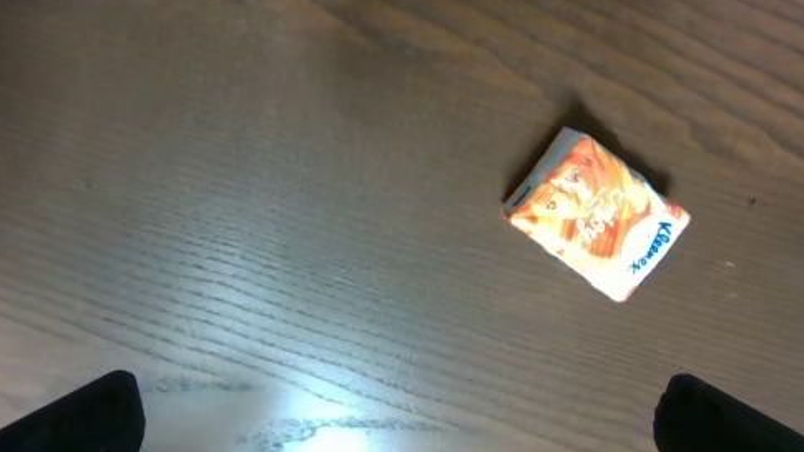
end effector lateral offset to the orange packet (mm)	87 to the right
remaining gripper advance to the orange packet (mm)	152
